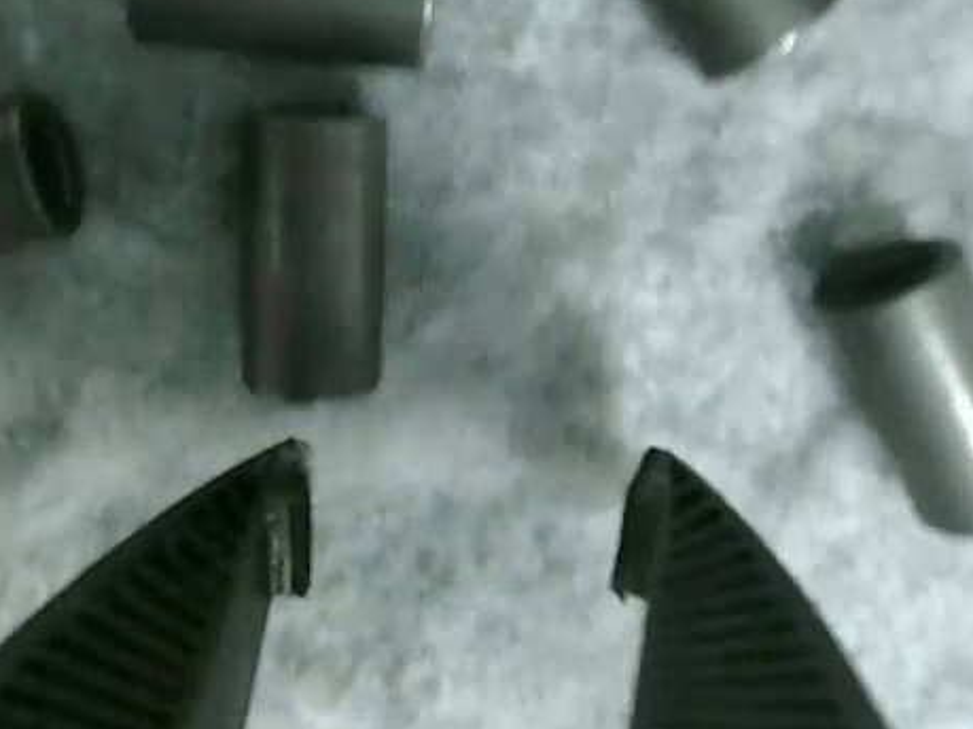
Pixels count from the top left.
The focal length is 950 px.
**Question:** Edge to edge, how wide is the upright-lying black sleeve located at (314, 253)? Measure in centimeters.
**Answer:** 1.8 centimeters

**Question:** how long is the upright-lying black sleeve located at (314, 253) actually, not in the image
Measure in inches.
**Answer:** 1.4 inches

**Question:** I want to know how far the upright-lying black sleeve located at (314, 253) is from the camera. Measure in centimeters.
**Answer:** 11.6 centimeters

